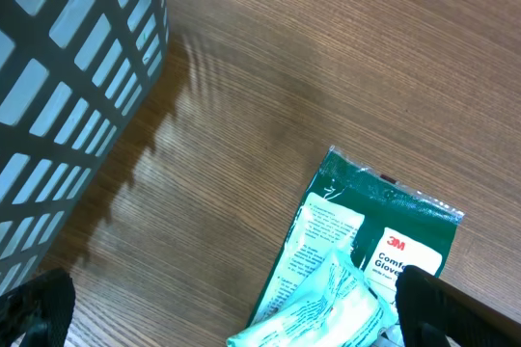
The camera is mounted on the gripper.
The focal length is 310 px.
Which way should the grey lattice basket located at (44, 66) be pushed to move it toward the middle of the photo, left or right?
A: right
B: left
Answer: A
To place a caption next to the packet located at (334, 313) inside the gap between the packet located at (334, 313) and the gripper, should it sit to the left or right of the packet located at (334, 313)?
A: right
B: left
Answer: B
